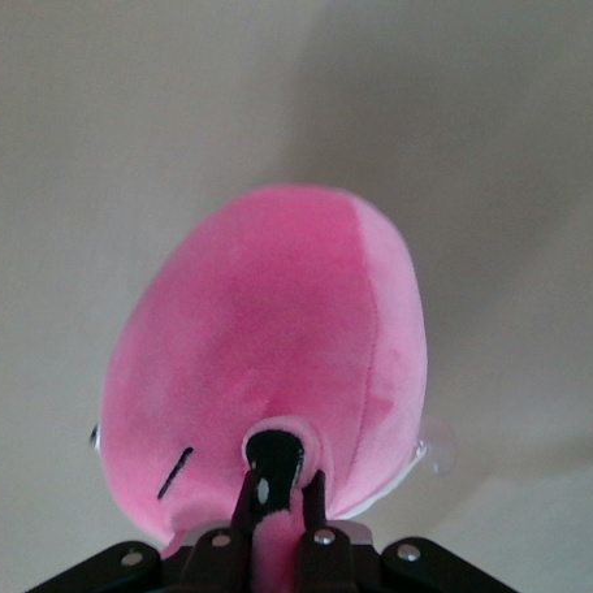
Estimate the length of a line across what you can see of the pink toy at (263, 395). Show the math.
True size ≈ 13.4 cm
Edges: (154, 533), (395, 229)
Size in pixels = sqrt((395 - 154)^2 + (533 - 229)^2) = 388 px
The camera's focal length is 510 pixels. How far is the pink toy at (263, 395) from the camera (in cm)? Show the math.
Depth = focal length * true size / size in pixels = 510 * 13.4 / 388 = 17.6 cm
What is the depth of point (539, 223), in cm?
45.7
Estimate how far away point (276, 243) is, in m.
0.186
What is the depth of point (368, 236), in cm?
18.4
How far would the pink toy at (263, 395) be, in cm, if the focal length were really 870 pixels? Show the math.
Depth = focal length * true size / size in pixels = 870 * 13.4 / 388 = 30.0 cm
